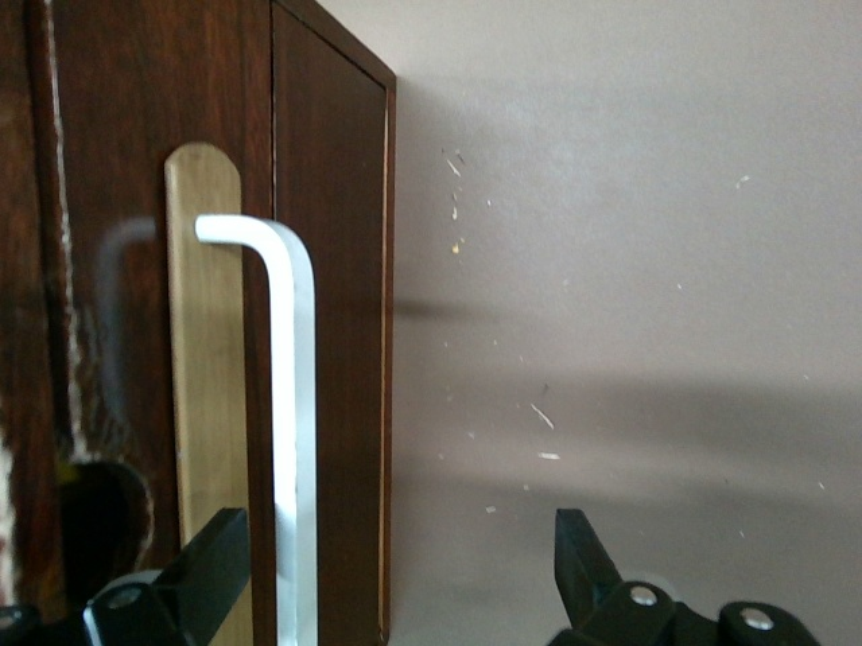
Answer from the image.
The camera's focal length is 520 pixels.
Looking at the gripper, is the handle off to its left or its right? Left
Tell me the up/down offset of the handle relative to the end effector's line of sight in the wrist image. Report lengths in millimetres. Up 85 millimeters
